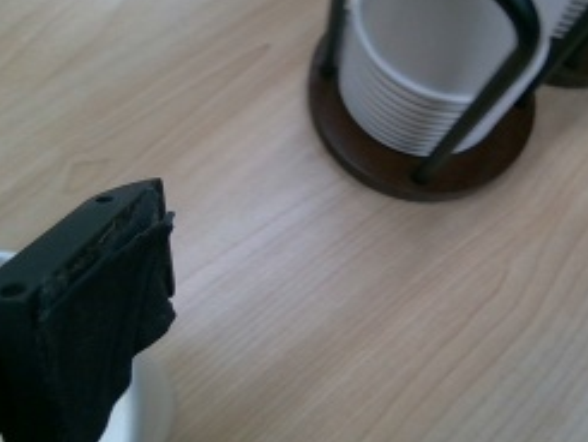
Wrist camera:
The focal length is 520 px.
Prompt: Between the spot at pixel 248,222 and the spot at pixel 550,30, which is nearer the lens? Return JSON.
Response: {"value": "spot at pixel 550,30"}

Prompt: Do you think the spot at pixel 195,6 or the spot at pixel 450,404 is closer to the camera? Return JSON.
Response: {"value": "spot at pixel 450,404"}

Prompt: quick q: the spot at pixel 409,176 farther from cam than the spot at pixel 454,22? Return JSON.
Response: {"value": true}

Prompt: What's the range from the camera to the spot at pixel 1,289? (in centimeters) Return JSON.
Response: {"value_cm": 7}

